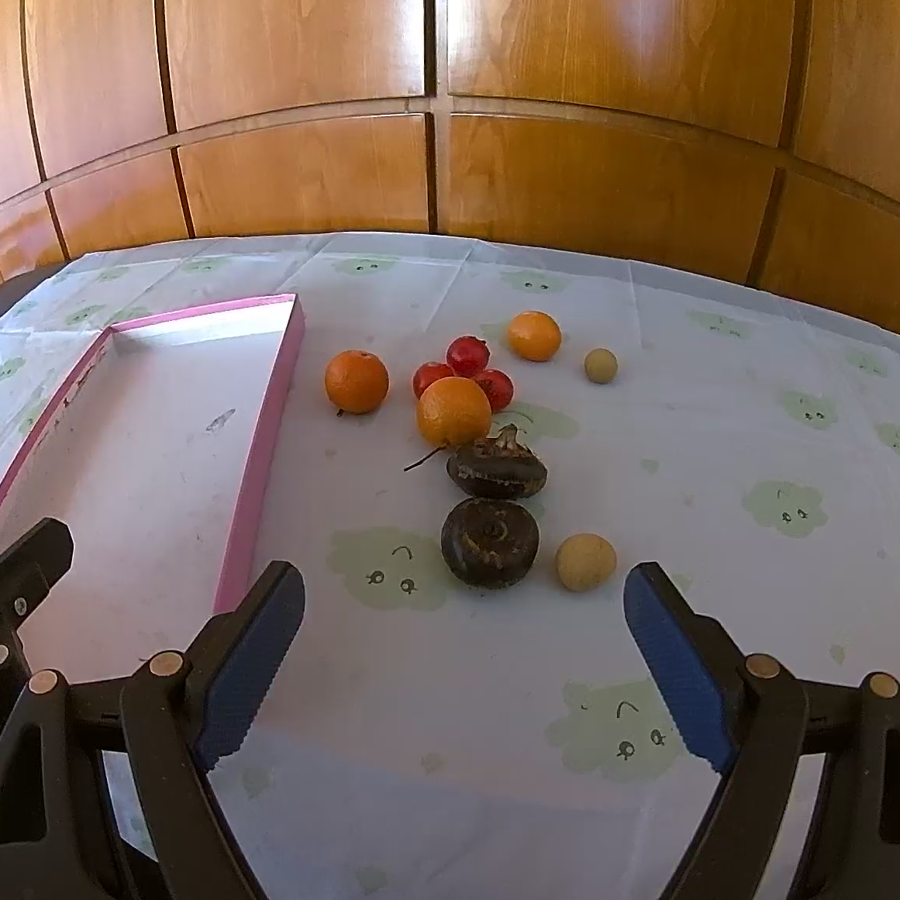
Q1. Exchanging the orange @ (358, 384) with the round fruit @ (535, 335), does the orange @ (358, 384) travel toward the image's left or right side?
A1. Right.

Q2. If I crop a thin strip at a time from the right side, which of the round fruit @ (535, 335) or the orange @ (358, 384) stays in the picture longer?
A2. The orange.

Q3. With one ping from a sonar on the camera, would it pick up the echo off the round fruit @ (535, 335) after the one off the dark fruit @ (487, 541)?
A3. Yes.

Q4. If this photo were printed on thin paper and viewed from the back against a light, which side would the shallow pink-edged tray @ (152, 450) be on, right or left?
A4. Right.

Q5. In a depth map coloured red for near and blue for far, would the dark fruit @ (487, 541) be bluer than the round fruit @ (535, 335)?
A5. No.

